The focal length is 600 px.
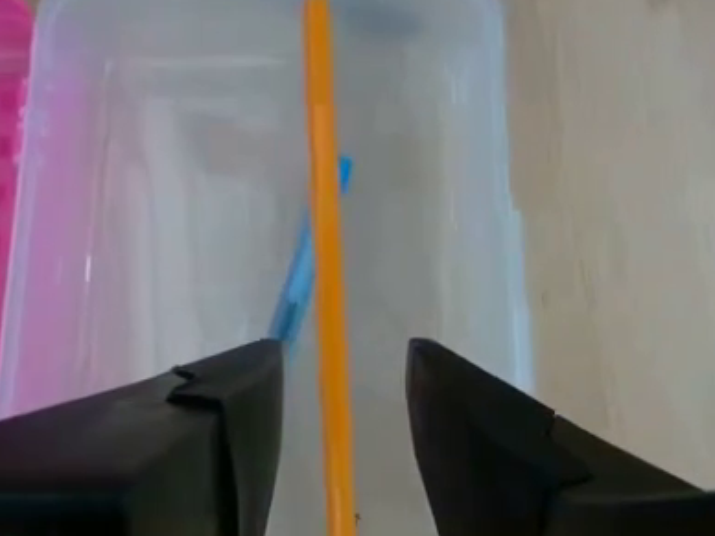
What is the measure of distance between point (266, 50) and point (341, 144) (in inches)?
1.56

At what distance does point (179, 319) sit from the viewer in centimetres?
18.0

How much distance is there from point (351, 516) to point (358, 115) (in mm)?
121

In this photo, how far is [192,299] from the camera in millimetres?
182

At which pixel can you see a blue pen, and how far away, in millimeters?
(293, 288), 182 millimeters

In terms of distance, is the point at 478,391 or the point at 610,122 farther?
the point at 610,122

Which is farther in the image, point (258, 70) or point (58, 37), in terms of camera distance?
point (258, 70)

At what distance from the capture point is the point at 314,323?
18.1 centimetres

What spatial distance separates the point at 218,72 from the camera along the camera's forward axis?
0.191 metres

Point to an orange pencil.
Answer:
(327, 260)

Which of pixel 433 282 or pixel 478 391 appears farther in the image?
pixel 433 282

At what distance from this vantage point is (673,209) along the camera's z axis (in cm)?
19.2

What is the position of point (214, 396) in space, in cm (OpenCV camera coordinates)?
(-1.8, 1.6, 7.2)

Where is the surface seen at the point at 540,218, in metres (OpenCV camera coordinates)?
(0.056, -0.015, 0.191)

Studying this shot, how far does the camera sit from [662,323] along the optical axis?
186mm

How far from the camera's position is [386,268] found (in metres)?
0.185

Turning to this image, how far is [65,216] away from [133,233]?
0.023 metres

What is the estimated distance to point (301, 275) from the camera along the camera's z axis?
0.182 meters

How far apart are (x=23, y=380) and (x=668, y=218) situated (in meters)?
0.194
